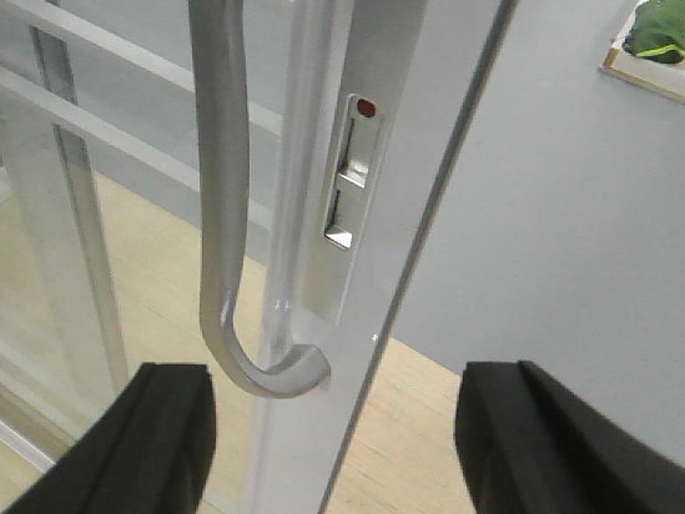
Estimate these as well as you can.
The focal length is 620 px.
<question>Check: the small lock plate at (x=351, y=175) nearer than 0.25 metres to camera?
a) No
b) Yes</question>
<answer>a</answer>
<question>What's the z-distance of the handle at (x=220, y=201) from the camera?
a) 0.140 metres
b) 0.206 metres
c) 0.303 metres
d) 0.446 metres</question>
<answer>c</answer>
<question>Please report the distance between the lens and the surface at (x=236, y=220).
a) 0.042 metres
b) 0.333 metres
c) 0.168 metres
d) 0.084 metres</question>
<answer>b</answer>
